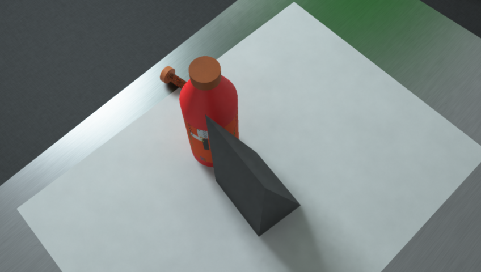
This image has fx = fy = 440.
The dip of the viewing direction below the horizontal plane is 64°.
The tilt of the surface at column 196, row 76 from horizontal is 1°.
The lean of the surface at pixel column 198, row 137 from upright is 0°.
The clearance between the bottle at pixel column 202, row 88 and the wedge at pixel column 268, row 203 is 0.4in.
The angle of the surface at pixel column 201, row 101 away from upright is 27°.
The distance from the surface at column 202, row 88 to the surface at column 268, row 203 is 4.8in.
